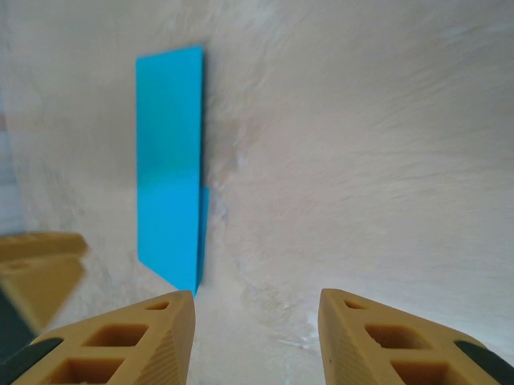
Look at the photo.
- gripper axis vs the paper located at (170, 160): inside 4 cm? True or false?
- false
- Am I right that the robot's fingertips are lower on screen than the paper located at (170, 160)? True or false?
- true
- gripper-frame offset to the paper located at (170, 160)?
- left: 7.6 cm / down: 2.7 cm / forward: 18.5 cm
